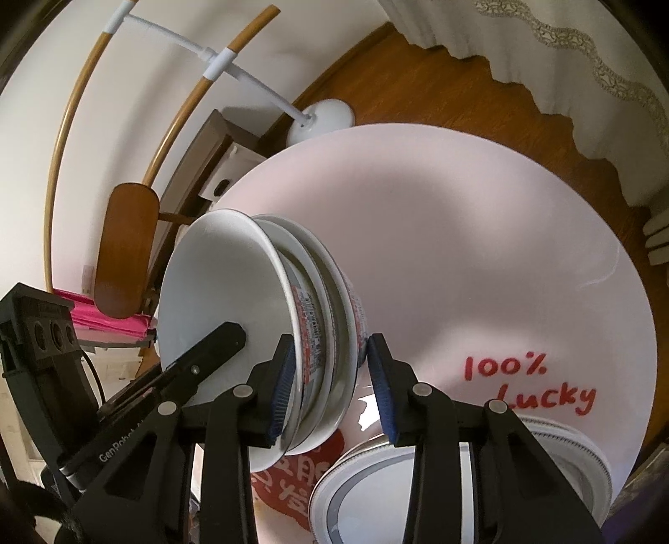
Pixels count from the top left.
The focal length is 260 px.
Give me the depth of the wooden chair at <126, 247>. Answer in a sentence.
The camera is 651 mm from the wooden chair at <126, 247>.
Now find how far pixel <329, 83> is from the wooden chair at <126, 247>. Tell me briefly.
Roughly 1277 mm.
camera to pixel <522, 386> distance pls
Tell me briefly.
103 mm, roughly.
